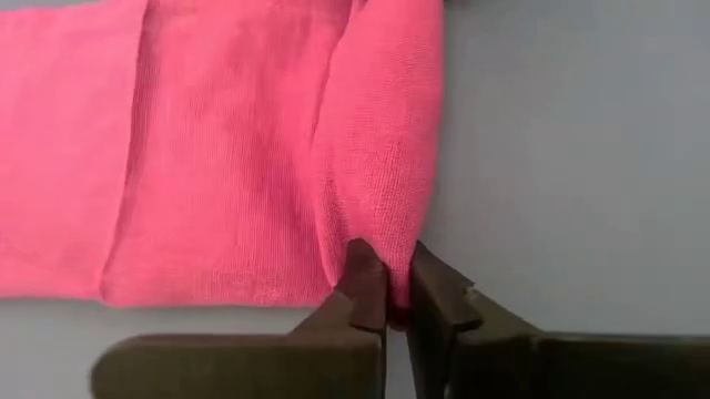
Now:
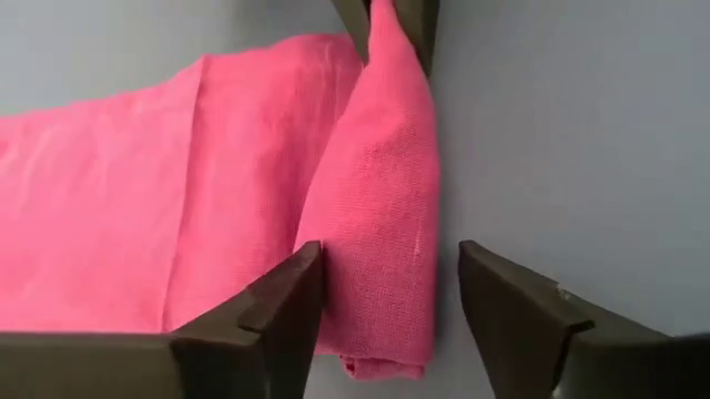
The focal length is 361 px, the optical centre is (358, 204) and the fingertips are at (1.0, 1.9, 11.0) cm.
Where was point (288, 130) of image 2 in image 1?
[261, 78]
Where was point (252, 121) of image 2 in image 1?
[217, 62]
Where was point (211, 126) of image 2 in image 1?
[163, 61]
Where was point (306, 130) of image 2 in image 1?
[280, 80]
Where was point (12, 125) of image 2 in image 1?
out of view
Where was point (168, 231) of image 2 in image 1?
[110, 173]
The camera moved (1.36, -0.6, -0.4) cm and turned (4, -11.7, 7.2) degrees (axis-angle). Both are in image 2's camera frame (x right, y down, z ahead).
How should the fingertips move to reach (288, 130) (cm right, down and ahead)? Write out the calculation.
In image 1: (261, 78)
Lens distortion: small
With the camera's turn undone = (261, 78) rotated by (-4, 11.7, -7.2) degrees = (325, 117)
Shift in x = 325 - 288 = 37 px
Pixels from centre = 325 - 358 = -33 px
Depth = (focal length · move right - pixels from centre · move ahead) / shift = (361 · 1.36 - (-33) · (-0.4)) / 37 = (490.96 - 13.2) / 37 = 477.76 / 37 = 12.9 cm
Right of the camera = (x - centre x) · depth / focal length = (288 - 358) · 12.9 / 361 = -2.5 cm
Down from the camera = (y - centre y) · depth / focal length = (130 - 204) · 12.9 / 361 = -2.6 cm
From the fingertips = (right, down, depth) - fingertips = (-2.5, -2.6, 12.9) - (1.0, 1.9, 11.0) = (-3.5, -4.5, 1.9) cm
Would the fingertips close on that exact spot? no
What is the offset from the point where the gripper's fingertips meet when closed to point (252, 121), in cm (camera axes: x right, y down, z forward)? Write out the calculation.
In image 1: (217, 62)
Lens distortion: small
With the camera's turn undone = (217, 62) rotated by (-4, 11.7, -7.2) degrees = (285, 110)
Shift in x = 285 - 252 = 33 px
Pixels from centre = 285 - 358 = -73 px
Depth = (focal length · move right - pixels from centre · move ahead) / shift = (361 · 1.36 - (-73) · (-0.4)) / 33 = (490.96 - 29.2) / 33 = 461.76 / 33 = 14.0 cm
Right of the camera = (x - centre x) · depth / focal length = (252 - 358) · 14.0 / 361 = -4.1 cm
Down from the camera = (y - centre y) · depth / focal length = (121 - 204) · 14.0 / 361 = -3.2 cm
From the fingertips = (right, down, depth) - fingertips = (-4.1, -3.2, 14.0) - (1.0, 1.9, 11.0) = (-5.1, -5.1, 3.0) cm
Would the fingertips close on that exact spot? no
